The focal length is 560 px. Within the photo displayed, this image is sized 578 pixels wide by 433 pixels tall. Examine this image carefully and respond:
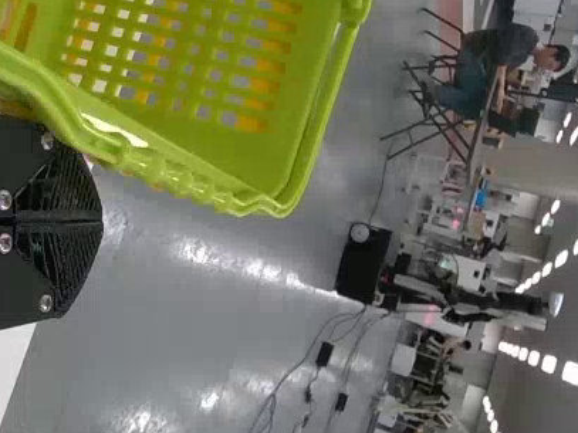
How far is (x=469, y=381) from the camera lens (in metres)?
9.758

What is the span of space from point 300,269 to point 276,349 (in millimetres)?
527

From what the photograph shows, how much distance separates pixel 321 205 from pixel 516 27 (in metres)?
2.194

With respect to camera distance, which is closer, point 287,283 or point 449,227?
point 287,283

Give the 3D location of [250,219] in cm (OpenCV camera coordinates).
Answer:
(-17.7, 1.4, 259.7)

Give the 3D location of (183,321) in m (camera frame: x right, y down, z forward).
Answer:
(-0.422, 0.424, 2.250)

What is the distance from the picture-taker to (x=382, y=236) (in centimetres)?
428.6

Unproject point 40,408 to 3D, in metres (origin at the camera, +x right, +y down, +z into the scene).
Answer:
(-0.711, 0.551, 1.590)

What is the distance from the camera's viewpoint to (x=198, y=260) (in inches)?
87.64

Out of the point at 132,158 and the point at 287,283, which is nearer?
the point at 132,158

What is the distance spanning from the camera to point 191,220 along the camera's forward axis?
82.41 inches

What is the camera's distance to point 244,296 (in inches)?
109.08

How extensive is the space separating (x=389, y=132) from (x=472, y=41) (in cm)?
96.9

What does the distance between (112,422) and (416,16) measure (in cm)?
391.4

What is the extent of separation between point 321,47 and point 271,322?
3018mm

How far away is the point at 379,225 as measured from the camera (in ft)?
17.556

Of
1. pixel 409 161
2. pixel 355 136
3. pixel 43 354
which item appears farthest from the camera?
pixel 409 161

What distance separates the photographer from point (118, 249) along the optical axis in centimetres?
172.6

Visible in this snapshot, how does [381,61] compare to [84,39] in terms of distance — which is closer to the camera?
[84,39]

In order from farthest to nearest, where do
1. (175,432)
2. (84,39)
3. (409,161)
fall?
(409,161) → (175,432) → (84,39)

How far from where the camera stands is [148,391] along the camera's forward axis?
214.2cm

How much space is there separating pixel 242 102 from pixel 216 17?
0.059 metres

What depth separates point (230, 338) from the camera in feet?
8.997
